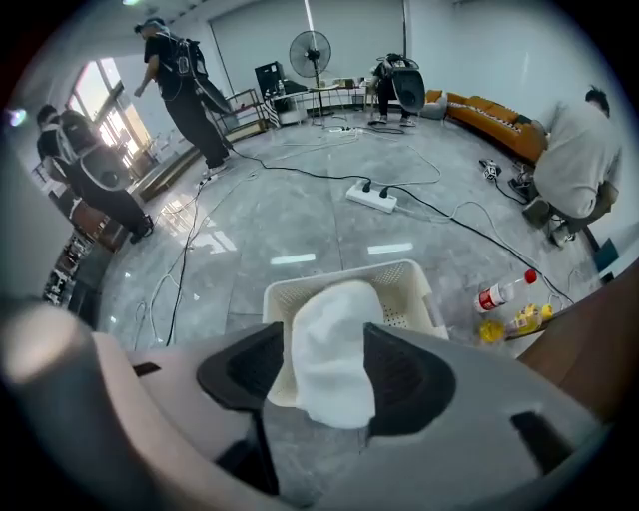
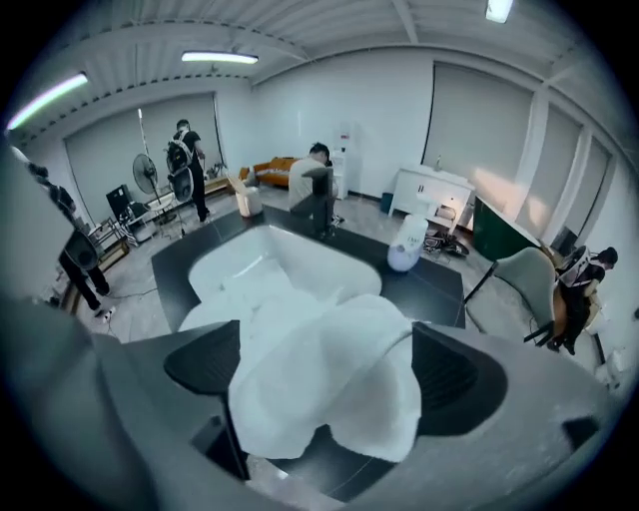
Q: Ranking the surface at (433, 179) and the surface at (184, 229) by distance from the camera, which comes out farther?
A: the surface at (184, 229)
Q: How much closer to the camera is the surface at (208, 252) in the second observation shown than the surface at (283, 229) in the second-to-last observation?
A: 10.7 in
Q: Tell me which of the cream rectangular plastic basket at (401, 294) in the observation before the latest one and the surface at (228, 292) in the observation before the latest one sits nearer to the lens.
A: the cream rectangular plastic basket at (401, 294) in the observation before the latest one
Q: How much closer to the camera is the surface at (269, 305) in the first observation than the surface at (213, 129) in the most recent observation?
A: 95.8 in
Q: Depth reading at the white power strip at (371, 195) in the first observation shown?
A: 25.5 in
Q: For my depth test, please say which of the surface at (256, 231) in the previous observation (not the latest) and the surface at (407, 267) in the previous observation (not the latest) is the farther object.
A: the surface at (256, 231) in the previous observation (not the latest)
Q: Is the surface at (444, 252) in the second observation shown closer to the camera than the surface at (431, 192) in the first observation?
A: nope
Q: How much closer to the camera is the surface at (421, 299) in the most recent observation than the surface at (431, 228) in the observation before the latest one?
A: 11.2 in
